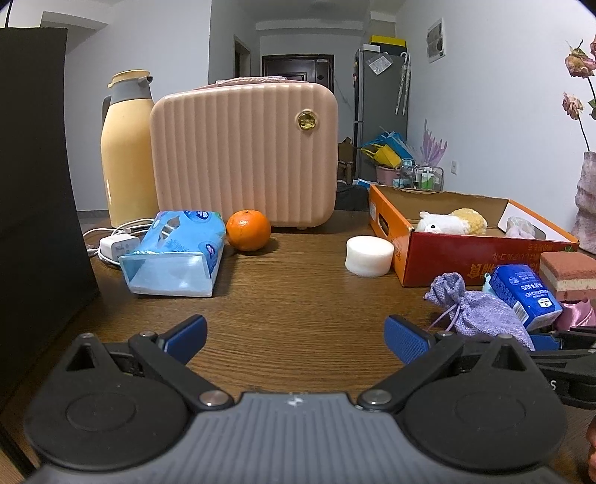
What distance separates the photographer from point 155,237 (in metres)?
0.284

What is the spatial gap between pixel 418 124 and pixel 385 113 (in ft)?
1.489

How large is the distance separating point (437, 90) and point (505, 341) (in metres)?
2.378

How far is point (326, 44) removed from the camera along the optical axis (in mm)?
3652

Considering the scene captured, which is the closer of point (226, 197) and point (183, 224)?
point (183, 224)

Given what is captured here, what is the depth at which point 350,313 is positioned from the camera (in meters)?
0.267

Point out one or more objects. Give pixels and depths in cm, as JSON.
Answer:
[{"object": "pink ribbed case", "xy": [244, 154], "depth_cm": 39.5}, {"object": "white round sponge", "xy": [369, 255], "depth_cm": 32.2}, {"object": "blue tissue pack", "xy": [179, 253], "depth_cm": 26.4}, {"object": "box", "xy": [466, 257], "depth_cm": 28.3}, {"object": "yellow jug", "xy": [127, 152], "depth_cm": 41.3}, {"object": "pouch", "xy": [481, 312], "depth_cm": 18.9}]

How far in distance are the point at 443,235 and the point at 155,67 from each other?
9.833ft

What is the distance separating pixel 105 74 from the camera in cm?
208.5

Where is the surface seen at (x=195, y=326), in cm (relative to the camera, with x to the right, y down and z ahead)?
(-4.8, 3.7, 12.4)

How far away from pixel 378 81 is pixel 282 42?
2335mm

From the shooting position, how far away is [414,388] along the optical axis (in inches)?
2.43

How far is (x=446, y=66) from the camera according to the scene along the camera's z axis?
4.977 ft

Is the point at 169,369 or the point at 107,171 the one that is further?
the point at 107,171

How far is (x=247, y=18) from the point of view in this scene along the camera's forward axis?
2.920m

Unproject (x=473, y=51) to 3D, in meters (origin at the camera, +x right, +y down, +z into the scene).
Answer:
(1.076, -1.203, 1.110)

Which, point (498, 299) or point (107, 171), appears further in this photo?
point (107, 171)

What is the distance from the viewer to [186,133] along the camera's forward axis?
1.251 ft
